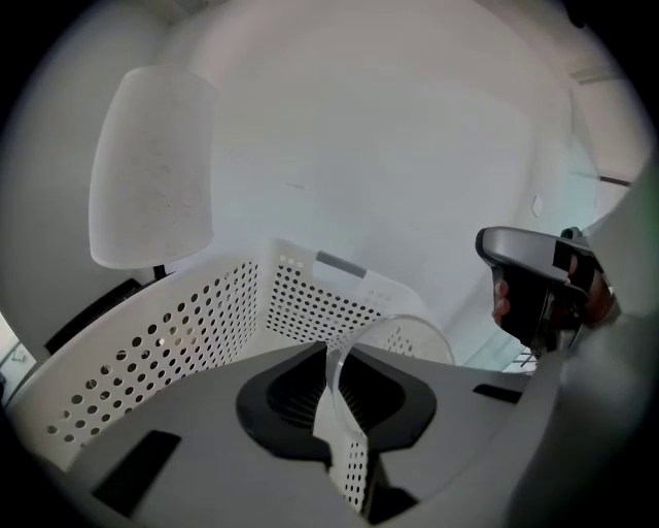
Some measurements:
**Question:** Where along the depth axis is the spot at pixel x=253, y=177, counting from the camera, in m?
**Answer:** 0.472 meters

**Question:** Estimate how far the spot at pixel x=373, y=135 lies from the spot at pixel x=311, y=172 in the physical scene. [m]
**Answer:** 0.232 meters

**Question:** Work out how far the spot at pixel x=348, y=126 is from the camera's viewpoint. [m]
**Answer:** 0.390 meters

